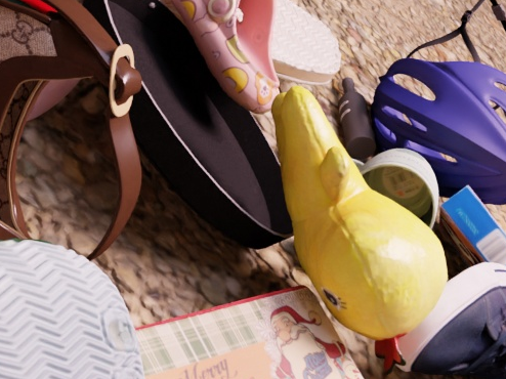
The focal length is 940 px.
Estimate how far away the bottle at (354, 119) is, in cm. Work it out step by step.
Opposite edges: (346, 77), (363, 162)
True size: about 8.9 cm
Apparent size = sqrt((363 - 346)^2 + (162 - 77)^2) = 87 px
Depth = focal length * true size / apparent size = 940 * 8.9 / 87 = 96.2 cm
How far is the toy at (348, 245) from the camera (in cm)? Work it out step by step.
Opposite edges: (272, 106), (440, 298)
True size: about 17.9 cm
Apparent size = sqrt((440 - 272)^2 + (298 - 106)^2) = 255 px
Depth = focal length * true size / apparent size = 940 * 17.9 / 255 = 66.0 cm
